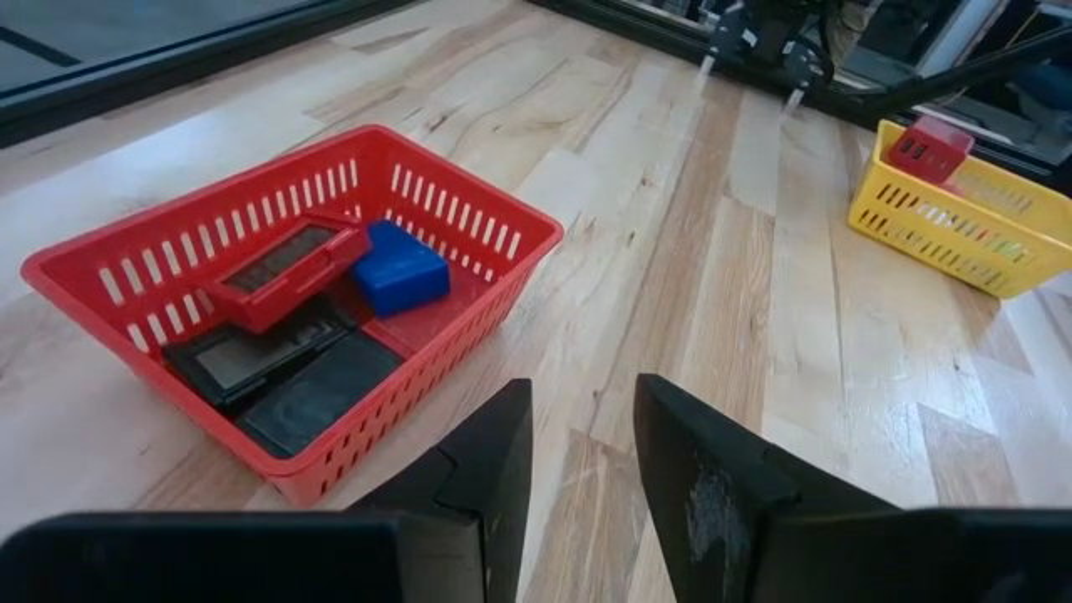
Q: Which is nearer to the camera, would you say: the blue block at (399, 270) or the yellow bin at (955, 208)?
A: The blue block.
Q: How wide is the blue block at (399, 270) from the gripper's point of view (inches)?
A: 1.4 in.
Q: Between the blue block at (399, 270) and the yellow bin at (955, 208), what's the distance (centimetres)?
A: 39.0 cm.
